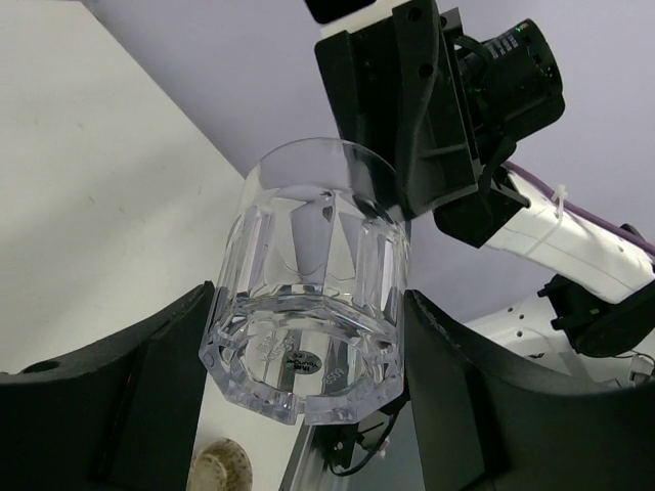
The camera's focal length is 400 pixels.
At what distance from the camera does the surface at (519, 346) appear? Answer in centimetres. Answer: Roughly 49.1 centimeters
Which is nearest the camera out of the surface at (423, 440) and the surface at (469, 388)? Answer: The surface at (469, 388)
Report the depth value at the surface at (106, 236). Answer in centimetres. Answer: Roughly 47.5 centimeters
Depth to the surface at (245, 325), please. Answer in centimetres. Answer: Roughly 11.4 centimeters
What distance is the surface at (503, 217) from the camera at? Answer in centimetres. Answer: Roughly 32.8 centimeters
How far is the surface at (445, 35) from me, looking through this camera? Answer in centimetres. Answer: Roughly 20.7 centimeters
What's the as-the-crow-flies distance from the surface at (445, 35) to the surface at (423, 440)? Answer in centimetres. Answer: Roughly 19.4 centimeters
